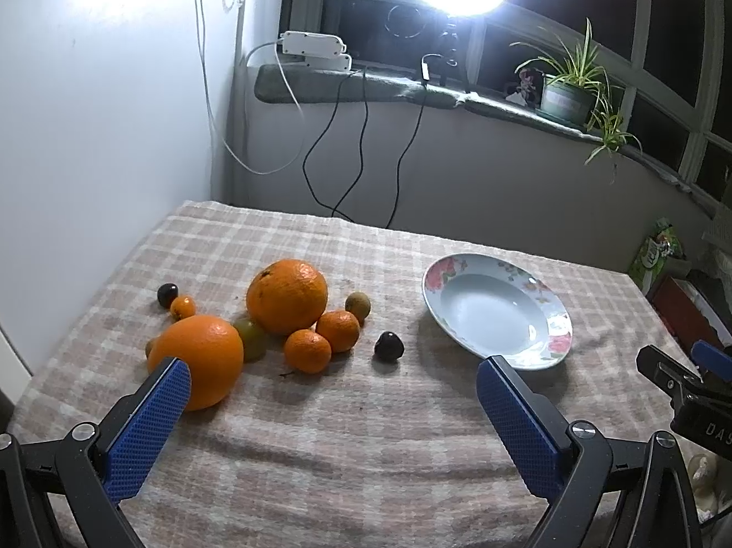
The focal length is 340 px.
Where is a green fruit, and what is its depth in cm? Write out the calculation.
Location: (252, 337)
Edge pixels: (246, 319), (259, 358)
Apparent size = √((259 - 246)² + (358 - 319)²) = 41 px
Physical size ≈ 3.5 cm
Distance from the camera = focal length × physical size / apparent size = 340 × 3.5 / 41 = 29.0 cm
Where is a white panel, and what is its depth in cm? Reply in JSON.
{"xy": [64, 113], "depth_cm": 22.6}
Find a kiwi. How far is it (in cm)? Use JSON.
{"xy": [357, 304], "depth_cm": 32.2}
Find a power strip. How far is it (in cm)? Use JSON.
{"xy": [313, 44], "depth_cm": 59.6}
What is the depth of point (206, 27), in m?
0.444
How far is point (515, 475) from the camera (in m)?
0.196
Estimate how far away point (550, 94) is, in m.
0.642
